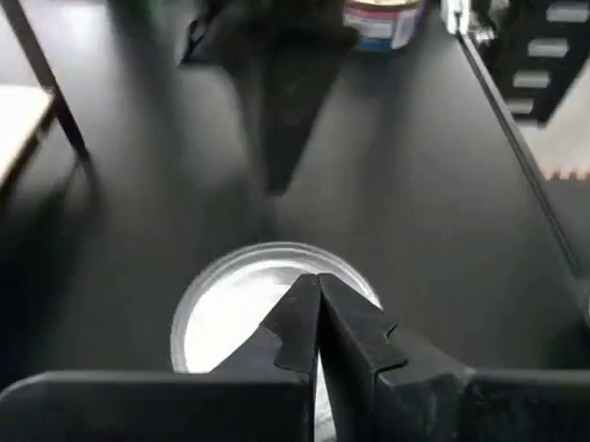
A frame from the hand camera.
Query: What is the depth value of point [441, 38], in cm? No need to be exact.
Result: 38 cm
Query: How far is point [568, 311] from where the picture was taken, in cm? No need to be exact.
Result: 21 cm
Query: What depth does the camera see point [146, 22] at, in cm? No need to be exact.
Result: 38 cm
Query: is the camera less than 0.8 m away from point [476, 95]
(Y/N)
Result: Y
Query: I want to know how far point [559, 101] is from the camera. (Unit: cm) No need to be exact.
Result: 57 cm
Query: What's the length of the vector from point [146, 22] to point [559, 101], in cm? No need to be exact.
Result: 55 cm
